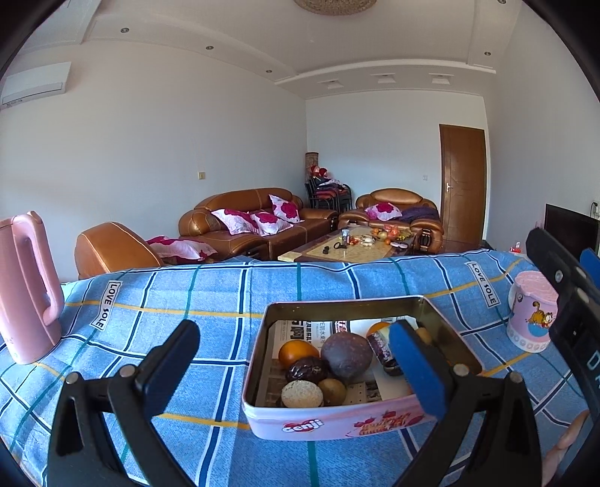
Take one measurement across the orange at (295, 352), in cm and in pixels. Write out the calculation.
Physical size ≈ 3.7 cm
Endpoints: (278, 359), (313, 345)
Apparent size = √((313 - 278)² + (359 - 345)²) = 38 px
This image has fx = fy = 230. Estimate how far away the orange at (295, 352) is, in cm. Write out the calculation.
Distance from the camera = focal length · physical size / apparent size = 230 · 3.7 / 38 = 22.4 cm
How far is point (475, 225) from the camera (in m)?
3.172
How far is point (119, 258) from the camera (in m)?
0.829
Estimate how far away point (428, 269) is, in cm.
32.0
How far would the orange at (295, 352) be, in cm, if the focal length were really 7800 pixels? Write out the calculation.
Distance from the camera = focal length · physical size / apparent size = 7800 · 3.7 / 38 = 759.5 cm
